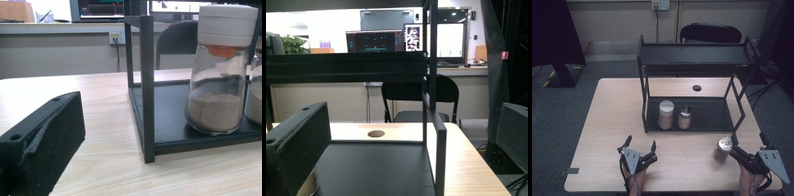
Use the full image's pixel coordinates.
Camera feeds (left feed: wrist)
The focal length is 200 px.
length (the white-lidded jar seen at x=219, y=73) (inches):
5.7
the white-lidded jar seen at x=219, y=73 width (inches):
2.4
